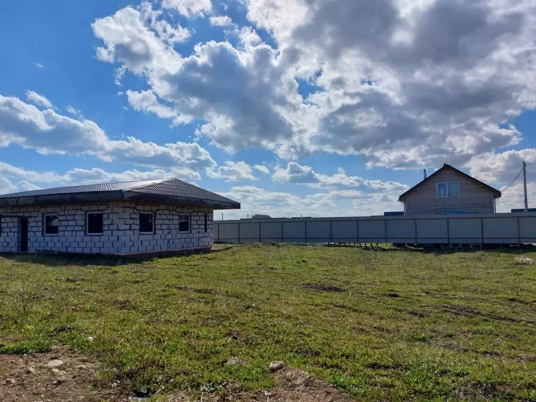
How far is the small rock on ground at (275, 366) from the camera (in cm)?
456.2
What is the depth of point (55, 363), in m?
4.47
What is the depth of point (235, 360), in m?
4.68
